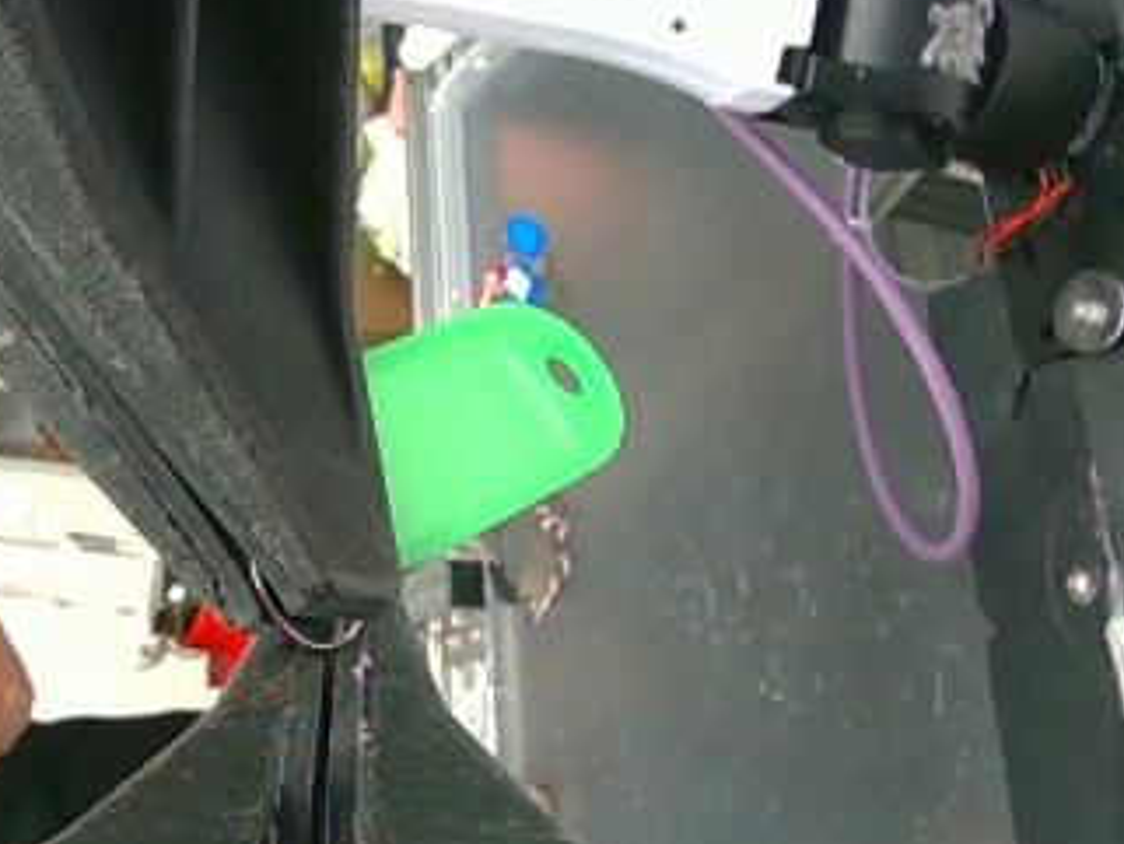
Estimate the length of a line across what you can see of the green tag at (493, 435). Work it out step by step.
True size ~ 2.2 cm
Edges: (448, 323), (523, 508)
Size in the image = sqrt((523 - 448)**2 + (508 - 323)**2) = 200 px
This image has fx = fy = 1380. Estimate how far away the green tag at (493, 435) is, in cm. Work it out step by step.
Distance = focal length * true size / size in the image = 1380 * 2.2 / 200 = 15.2 cm
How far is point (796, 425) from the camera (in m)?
0.65
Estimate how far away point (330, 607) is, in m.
0.12
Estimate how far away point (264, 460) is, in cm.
11.2
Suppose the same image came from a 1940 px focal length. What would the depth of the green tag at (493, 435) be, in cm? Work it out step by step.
Distance = focal length * true size / size in the image = 1940 * 2.2 / 200 = 21.3 cm
